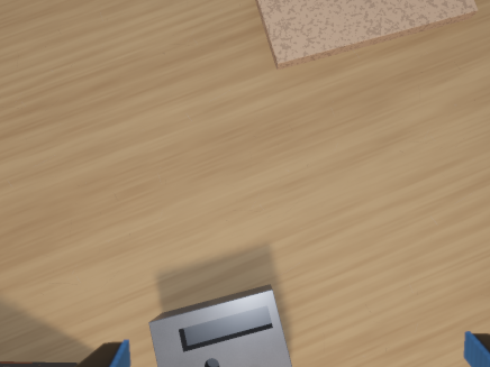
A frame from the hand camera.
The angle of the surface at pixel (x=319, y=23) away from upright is 90 deg.
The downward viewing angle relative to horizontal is 82 deg.
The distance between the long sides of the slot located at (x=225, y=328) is 15 millimeters.
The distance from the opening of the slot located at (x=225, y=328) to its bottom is 20 millimeters.
